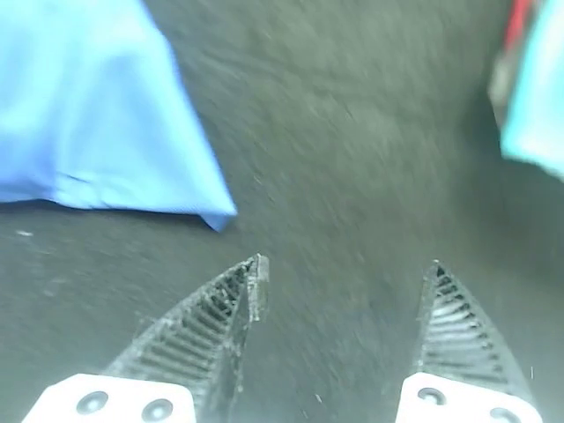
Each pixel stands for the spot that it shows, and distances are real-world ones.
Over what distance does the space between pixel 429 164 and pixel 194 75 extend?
0.13 metres

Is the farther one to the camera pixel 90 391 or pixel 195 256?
pixel 195 256

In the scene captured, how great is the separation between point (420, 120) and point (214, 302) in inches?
5.86

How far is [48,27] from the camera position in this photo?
19.3cm

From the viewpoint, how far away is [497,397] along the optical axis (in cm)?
7.5

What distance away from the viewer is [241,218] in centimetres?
20.6

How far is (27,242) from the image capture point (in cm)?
20.5

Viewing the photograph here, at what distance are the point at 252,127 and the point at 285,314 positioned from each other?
9.7 centimetres

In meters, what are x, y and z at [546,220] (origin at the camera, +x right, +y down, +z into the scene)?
(0.135, 0.008, 0.202)

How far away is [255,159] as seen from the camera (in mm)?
206

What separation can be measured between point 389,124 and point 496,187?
0.06 meters

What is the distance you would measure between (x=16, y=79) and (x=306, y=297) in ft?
0.59

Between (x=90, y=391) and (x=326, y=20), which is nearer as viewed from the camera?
(x=90, y=391)

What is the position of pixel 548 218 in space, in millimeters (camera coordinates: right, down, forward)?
(136, 7, 202)

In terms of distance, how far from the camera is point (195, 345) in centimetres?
9.2

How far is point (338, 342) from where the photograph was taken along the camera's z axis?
0.664 feet

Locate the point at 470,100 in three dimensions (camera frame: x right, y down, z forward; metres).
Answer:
(0.097, -0.053, 0.202)

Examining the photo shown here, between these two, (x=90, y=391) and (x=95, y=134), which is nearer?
(x=90, y=391)

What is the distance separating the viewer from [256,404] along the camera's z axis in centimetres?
20.2

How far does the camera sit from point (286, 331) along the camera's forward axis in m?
0.20

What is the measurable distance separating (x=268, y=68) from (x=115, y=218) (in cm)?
10.9
